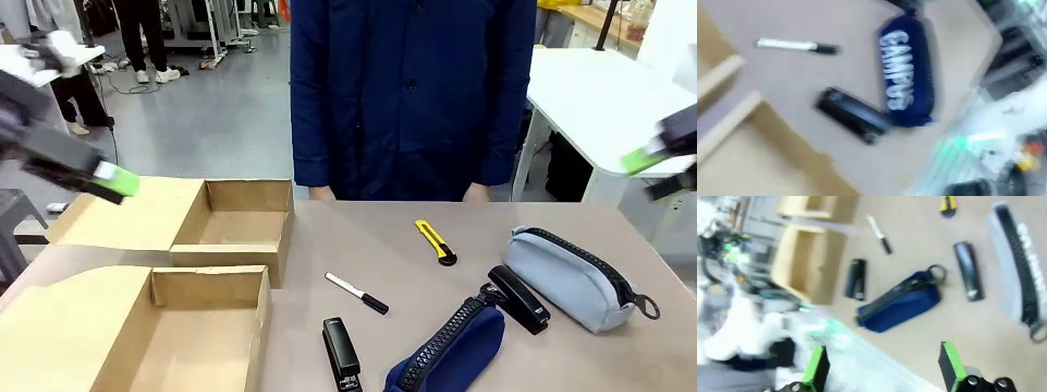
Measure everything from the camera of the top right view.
Tip to tip, the black stapler located at <849, 115> measures about 4.5 inches.
The distance separating the white-and-black marker located at <797, 47> and the black stapler located at <849, 115> is roughly 5.6 inches.
